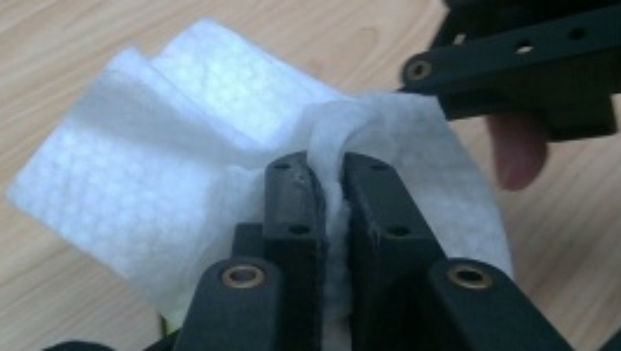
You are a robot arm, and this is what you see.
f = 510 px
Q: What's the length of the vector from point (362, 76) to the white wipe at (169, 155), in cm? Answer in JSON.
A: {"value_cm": 17.7}
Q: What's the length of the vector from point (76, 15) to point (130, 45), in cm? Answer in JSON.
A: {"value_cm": 4.0}
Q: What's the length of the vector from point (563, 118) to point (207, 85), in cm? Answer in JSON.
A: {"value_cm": 8.6}
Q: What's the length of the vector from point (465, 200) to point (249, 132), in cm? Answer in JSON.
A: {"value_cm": 4.4}
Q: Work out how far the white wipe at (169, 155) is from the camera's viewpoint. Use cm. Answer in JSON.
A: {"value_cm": 9.3}
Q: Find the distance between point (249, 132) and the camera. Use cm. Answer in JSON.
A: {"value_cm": 9.6}
